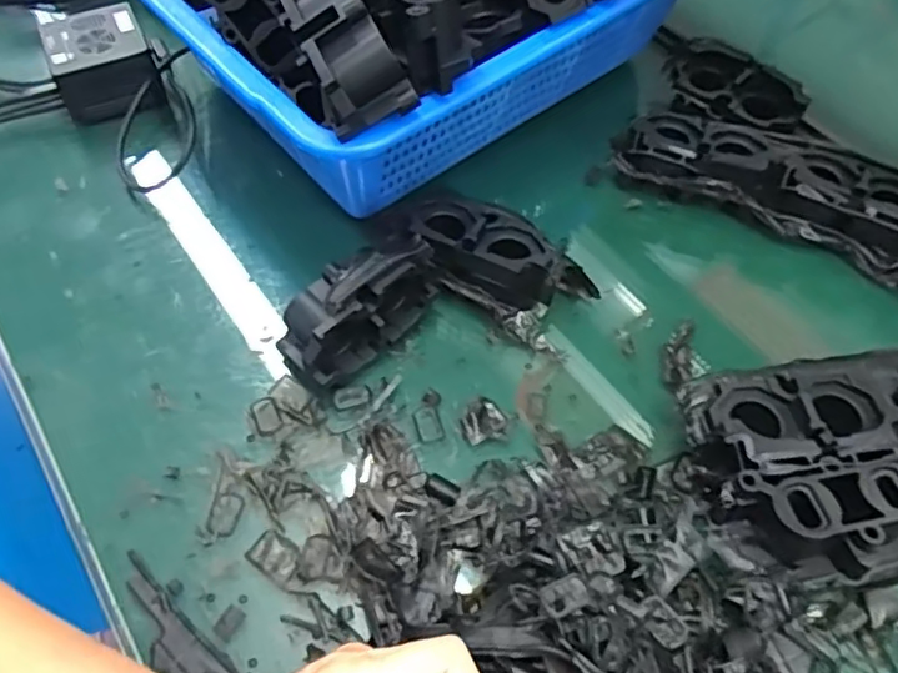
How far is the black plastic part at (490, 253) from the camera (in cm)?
47.8
